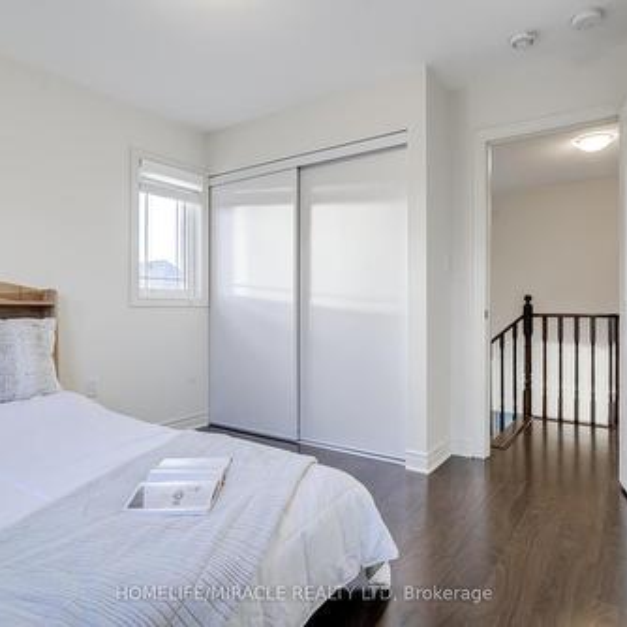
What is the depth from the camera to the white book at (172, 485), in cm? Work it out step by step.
Opposite edges: (125, 507), (230, 458)
Actual size parallel to the image plane ≈ 29.7 cm
Size in pixels = √((230 − 125)² + (507 − 458)²) = 116 px
Focal length ≈ 470 px
Distance = focal length × actual size ÷ size in pixels = 470 × 29.7 ÷ 116 = 120.3 cm
